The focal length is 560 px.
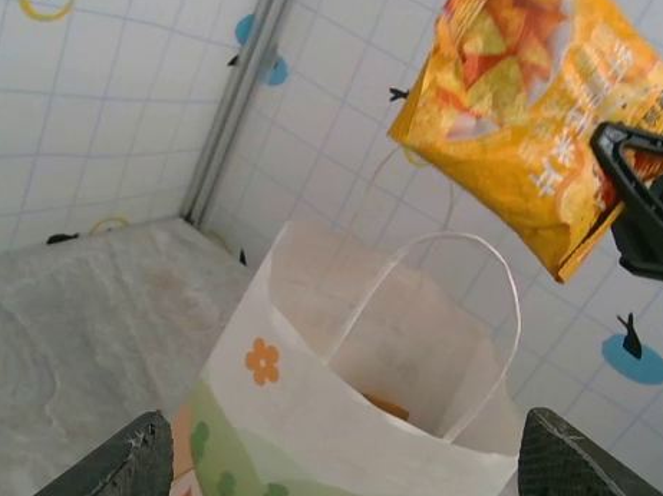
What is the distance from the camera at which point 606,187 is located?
11.23 inches

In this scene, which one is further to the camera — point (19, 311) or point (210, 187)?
point (210, 187)

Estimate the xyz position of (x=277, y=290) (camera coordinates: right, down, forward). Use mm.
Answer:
(-43, 34, 455)

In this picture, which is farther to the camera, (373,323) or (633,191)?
(373,323)

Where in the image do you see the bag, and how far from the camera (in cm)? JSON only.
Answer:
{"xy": [355, 450], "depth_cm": 28.6}

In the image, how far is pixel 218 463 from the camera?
1.070ft

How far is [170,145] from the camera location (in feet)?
2.707

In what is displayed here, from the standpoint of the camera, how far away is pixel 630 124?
28.6 centimetres

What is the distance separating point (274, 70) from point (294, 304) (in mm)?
497

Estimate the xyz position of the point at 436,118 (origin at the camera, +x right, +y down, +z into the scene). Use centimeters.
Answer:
(4.9, -6.0, 25.7)

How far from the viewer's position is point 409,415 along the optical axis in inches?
18.07

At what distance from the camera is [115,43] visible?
0.642 m

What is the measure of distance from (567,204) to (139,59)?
579 mm

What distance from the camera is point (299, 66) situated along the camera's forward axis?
32.60 inches

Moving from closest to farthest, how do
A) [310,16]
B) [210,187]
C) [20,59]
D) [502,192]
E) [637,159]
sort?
[502,192], [637,159], [20,59], [310,16], [210,187]

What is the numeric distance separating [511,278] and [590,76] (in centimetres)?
50.8

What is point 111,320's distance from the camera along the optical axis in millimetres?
631

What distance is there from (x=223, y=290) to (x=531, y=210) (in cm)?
56.5
